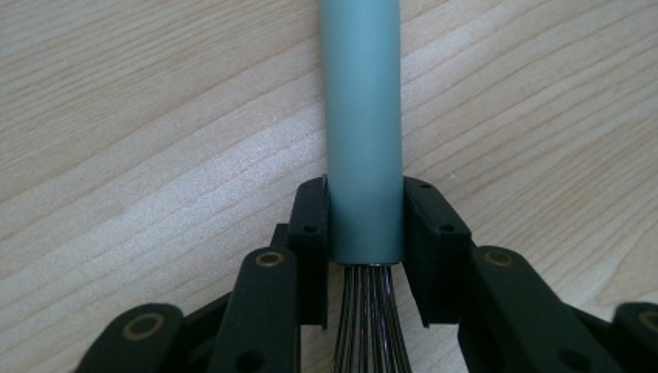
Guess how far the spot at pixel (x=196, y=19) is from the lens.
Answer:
116 millimetres
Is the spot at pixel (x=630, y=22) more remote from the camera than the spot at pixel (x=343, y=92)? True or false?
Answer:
true
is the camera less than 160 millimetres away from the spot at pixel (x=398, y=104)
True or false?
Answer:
true
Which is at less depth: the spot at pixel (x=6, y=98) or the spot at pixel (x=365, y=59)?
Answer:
the spot at pixel (x=365, y=59)
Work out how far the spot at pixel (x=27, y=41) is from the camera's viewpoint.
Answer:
113 millimetres
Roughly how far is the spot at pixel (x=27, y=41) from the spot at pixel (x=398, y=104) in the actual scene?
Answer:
126 millimetres
